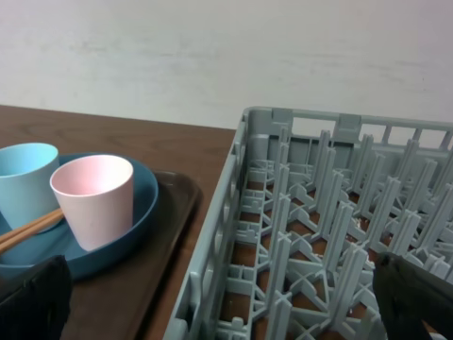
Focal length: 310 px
Question: From the camera's point of view, which way should the gripper move to get away from the pale-pink cup at (92, 180), right or left?
Answer: right

Question: If you removed whichever of the pale-pink cup at (92, 180) or the light-blue cup at (8, 178) is further right in the image, which would remain?
Answer: the light-blue cup

Question: As seen from the camera, a string stretched from the gripper to the light-blue cup at (8, 178) would run in which direction, right or left?
Answer: left

